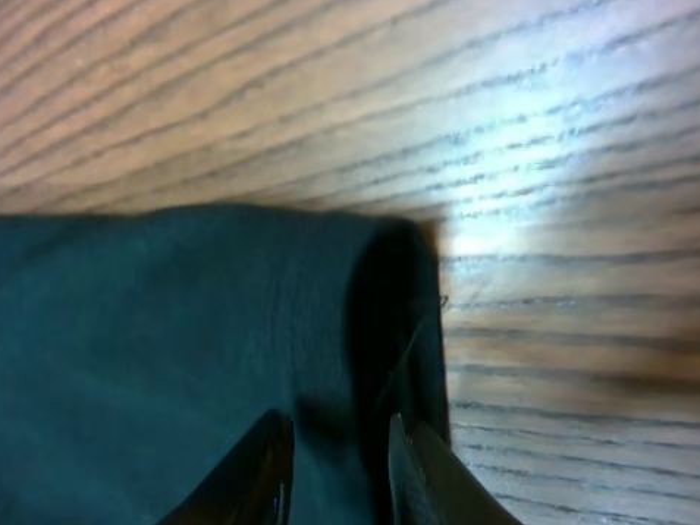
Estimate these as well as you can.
Q: Which is the more faraway one, pixel [43, 270] or pixel [640, 339]?
Options: pixel [43, 270] | pixel [640, 339]
A: pixel [43, 270]
Q: Which object lies further away from the lens, pixel [395, 24] or pixel [175, 176]?
Options: pixel [175, 176] | pixel [395, 24]
A: pixel [175, 176]
Q: Looking from the camera, how much further away is pixel [52, 116] than pixel [677, 468]?
Options: 7 cm | 12 cm | 4 cm
A: 7 cm
Q: Checking: how far is pixel [370, 207] from my camera right now?
Options: 23 cm | 6 cm | 44 cm | 12 cm
A: 12 cm
Q: What's the spatial distance between pixel [370, 207] and pixel [395, 24]?
A: 4 cm.
Q: Find the distance between pixel [175, 176] and pixel [677, 468].
Options: 15 cm | 68 cm | 144 cm | 32 cm
A: 15 cm
